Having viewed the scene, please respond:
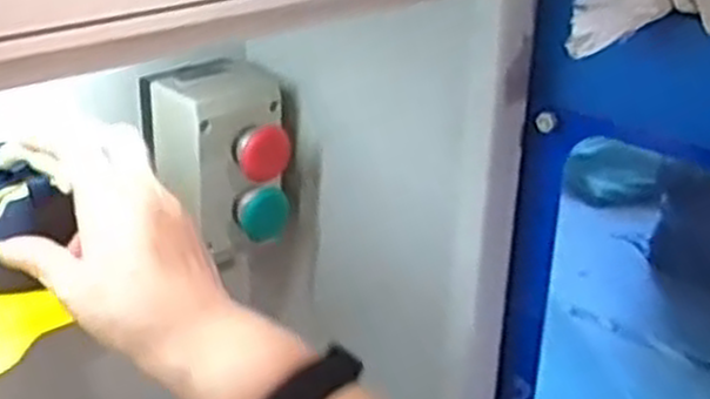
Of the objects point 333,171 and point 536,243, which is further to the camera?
point 333,171

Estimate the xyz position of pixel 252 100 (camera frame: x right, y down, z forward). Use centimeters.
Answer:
(-7.0, -6.8, 62.6)

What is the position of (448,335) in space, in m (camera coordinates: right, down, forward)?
(0.056, 0.082, 0.574)

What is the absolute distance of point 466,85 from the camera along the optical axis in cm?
51.6

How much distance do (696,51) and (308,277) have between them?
33.3 cm

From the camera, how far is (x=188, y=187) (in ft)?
2.04

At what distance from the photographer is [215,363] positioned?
41.9 centimetres

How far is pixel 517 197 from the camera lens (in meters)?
0.55

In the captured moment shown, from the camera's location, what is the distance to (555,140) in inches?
20.45

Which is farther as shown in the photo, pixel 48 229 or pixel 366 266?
pixel 366 266

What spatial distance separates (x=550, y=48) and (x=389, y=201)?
0.466 feet

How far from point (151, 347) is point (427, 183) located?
208 millimetres

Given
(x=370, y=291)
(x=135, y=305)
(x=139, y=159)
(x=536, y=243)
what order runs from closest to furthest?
(x=135, y=305)
(x=139, y=159)
(x=536, y=243)
(x=370, y=291)

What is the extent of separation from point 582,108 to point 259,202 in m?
0.23

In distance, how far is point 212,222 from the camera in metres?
0.63

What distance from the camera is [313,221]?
691mm

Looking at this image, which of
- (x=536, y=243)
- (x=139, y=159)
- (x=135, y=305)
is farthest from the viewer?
(x=536, y=243)

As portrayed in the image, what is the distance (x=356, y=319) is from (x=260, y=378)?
203 millimetres

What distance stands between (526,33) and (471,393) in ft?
0.74

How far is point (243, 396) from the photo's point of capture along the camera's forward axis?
1.376 ft

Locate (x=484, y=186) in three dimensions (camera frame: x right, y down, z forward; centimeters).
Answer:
(7.2, -0.8, 52.6)

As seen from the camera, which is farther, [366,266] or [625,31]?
[366,266]

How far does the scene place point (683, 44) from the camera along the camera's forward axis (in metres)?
0.45
